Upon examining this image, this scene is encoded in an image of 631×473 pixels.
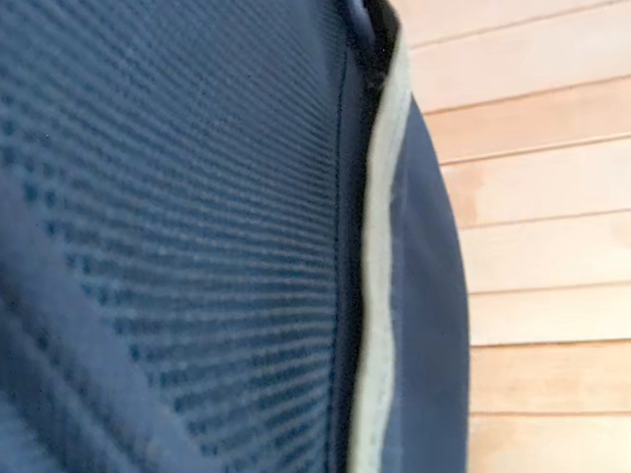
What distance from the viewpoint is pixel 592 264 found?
28.25 inches

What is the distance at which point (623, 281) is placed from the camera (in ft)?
2.336

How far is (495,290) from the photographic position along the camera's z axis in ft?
2.404

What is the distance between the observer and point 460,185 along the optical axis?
0.749m

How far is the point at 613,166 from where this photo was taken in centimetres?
72.3

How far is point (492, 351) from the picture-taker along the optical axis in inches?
28.64

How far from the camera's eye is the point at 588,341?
71.2 centimetres

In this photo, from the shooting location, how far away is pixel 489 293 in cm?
73.3

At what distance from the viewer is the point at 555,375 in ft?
2.343
